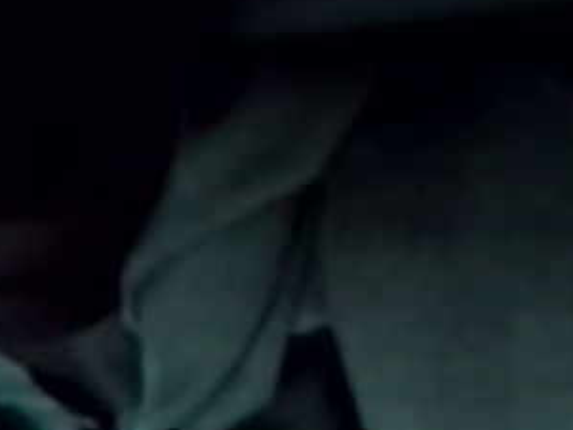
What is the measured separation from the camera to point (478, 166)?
6.5cm

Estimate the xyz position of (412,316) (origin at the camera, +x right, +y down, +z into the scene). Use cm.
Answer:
(1.3, 1.1, 6.1)

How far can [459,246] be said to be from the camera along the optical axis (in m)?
0.062

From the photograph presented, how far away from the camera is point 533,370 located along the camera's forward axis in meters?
0.056

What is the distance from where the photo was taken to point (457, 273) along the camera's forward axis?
61 millimetres

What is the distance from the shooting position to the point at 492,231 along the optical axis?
0.203 feet

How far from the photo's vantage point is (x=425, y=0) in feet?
0.236

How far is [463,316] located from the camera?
0.196 feet

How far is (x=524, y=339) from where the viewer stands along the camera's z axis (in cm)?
5.7

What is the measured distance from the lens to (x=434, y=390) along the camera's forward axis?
0.189 ft
